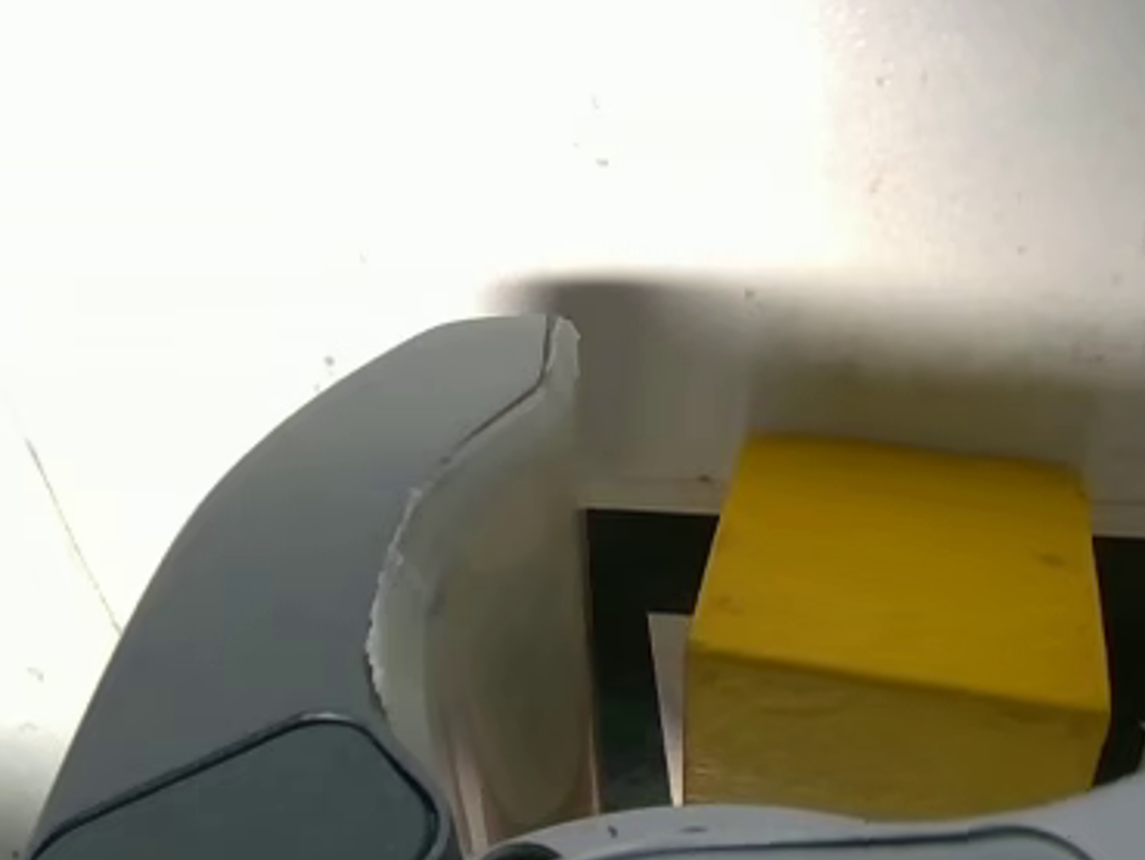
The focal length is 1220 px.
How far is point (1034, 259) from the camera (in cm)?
13.1
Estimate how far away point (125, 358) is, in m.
0.175
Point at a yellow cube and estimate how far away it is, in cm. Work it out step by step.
Location: (898, 619)
Edge pixels: (697, 613), (1102, 653)
Span in the image = √((1102 − 697)² + (653 − 613)²) = 407 px
True span ≈ 3.9 cm
Depth = focal length × true span ÷ span in the image = 1220 × 3.9 ÷ 407 = 11.7 cm
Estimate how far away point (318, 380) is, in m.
0.167
